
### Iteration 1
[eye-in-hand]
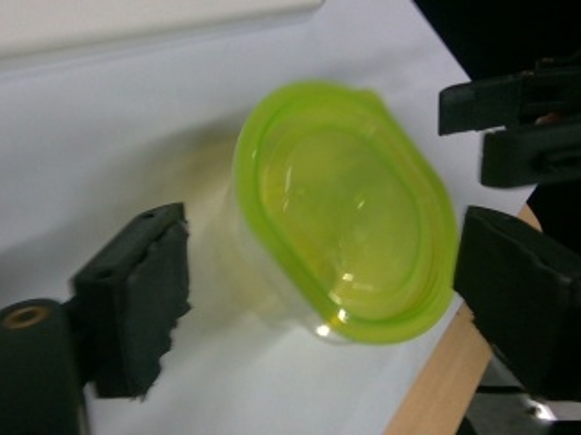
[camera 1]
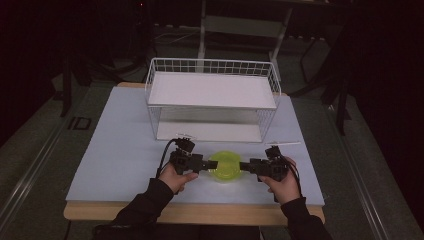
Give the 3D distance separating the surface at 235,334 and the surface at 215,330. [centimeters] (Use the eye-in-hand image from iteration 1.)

0.9 cm

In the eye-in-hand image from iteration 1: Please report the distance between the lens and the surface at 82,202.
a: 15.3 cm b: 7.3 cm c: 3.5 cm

a


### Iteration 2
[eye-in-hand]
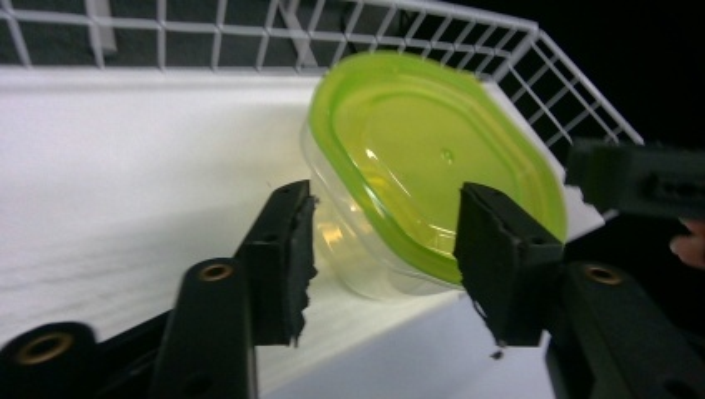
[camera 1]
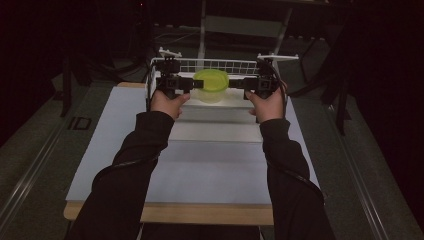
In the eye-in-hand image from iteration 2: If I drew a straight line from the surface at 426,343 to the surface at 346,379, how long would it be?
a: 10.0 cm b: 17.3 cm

a

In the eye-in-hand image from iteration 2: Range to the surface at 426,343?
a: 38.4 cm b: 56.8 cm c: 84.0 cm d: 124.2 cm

a

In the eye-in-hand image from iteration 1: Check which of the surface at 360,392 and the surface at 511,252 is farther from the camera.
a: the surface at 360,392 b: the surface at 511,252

a

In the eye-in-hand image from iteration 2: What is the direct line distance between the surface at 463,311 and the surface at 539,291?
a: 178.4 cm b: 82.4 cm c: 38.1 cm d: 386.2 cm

c

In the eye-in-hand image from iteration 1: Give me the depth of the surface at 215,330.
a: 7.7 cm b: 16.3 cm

b

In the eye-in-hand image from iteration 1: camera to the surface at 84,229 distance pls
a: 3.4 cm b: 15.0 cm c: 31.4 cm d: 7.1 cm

b

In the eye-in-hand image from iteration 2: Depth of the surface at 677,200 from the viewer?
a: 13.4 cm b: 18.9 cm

a

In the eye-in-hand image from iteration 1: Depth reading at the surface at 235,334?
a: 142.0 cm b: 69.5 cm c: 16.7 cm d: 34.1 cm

c

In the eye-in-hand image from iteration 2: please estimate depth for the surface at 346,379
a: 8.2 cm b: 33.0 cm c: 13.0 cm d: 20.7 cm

b

